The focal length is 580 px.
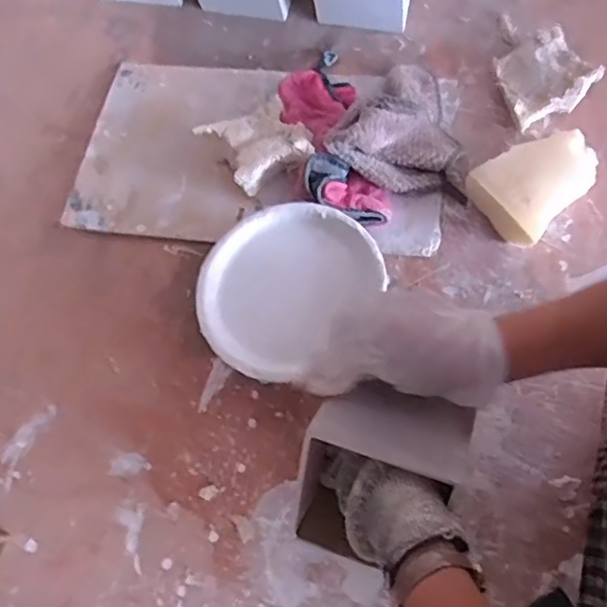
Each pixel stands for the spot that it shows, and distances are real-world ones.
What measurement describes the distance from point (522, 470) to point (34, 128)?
26.00 inches

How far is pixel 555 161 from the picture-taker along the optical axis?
0.55m

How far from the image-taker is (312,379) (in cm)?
44.2

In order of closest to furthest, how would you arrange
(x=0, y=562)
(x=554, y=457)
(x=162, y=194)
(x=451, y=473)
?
(x=451, y=473), (x=554, y=457), (x=0, y=562), (x=162, y=194)

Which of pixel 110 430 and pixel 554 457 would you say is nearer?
pixel 554 457

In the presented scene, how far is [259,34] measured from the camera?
723 millimetres

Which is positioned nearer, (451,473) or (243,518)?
(451,473)

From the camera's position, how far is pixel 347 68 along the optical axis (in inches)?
27.21

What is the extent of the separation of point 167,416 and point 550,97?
1.710 feet

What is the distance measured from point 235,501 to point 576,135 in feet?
1.62

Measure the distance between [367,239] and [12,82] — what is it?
507mm

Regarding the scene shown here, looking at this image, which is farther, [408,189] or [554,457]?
[408,189]

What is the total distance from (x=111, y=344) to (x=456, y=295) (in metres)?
0.35

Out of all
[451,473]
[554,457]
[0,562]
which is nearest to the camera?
[451,473]

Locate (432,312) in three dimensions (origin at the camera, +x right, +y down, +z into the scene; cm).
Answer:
(9.3, 0.6, 40.3)

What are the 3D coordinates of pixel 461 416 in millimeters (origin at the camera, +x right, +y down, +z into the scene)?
(118, 82, 418)

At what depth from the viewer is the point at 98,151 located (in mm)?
695

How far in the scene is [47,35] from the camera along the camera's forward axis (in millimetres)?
782

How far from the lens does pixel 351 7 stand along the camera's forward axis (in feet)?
2.18

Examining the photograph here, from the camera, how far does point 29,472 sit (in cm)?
59.4

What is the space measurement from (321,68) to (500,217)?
29.6 centimetres

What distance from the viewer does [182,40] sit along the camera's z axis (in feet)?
2.45

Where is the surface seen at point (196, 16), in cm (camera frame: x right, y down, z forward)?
(-13.3, -37.1, 75.0)
